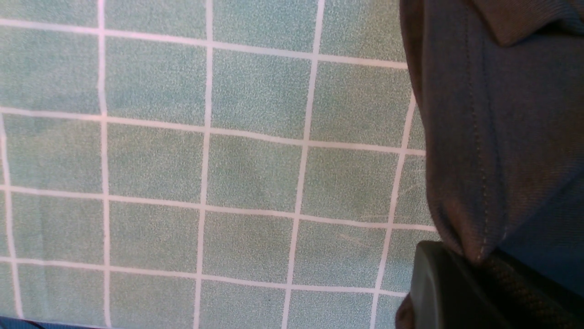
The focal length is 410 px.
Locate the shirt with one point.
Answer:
(493,137)

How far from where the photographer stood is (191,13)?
0.182 meters

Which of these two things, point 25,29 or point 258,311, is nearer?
point 25,29

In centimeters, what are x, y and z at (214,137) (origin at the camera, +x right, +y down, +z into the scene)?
(-3.8, -1.5, 19.8)

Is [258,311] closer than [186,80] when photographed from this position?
No

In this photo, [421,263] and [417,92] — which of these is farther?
[417,92]

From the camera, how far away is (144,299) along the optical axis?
224mm

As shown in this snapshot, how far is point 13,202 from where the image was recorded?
8.17 inches

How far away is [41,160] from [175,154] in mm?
65

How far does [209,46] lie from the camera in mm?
186

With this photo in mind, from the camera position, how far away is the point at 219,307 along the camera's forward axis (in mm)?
226

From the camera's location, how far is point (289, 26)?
184 millimetres

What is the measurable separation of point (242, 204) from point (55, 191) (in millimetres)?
93

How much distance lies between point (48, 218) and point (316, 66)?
6.07 inches

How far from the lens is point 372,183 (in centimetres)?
20.6

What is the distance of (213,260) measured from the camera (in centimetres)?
21.6

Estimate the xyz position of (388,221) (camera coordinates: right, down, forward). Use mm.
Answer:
(48, 27, 211)

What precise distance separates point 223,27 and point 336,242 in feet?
0.389
